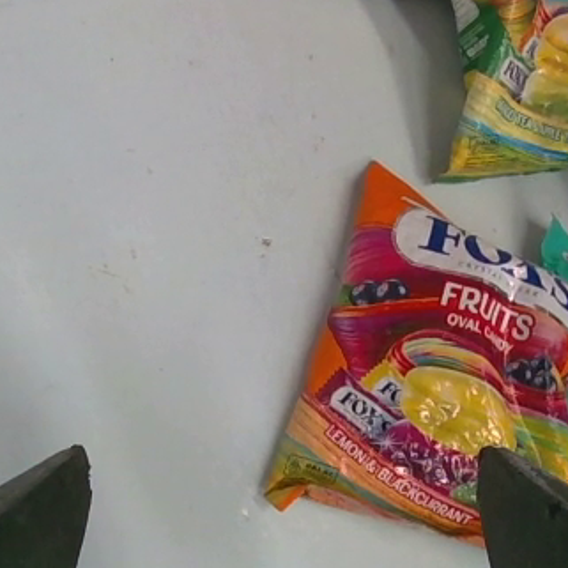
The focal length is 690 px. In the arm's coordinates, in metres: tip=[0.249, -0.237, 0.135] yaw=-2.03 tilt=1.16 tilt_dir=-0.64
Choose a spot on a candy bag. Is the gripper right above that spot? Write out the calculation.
Candy bag: pixel (549, 41)
Spot straight below the gripper: (161, 504)
Error right in the image ≈ 0.161 m
Error up in the image ≈ 0.212 m
Image right, in the arm's axes = (cos(yaw), sin(yaw)) = (cos(-2.03), sin(-2.03)) = (-0.443, -0.896)
Image up, in the arm's axes = (-sin(yaw), cos(yaw)) = (0.896, -0.443)
Move = error right * image right + error up * image up = 0.161 * (-0.443, -0.896) + 0.212 * (0.896, -0.443) = (0.119, -0.238) m
New position = tip + move = (0.249, -0.237) + (0.119, -0.238) = (0.368, -0.475) m
Distance to move = sqrt(0.119^2 + (-0.238)^2) = 0.266 m
Lined up (within 0.02 m)? 0.266 >= 0.02, so no
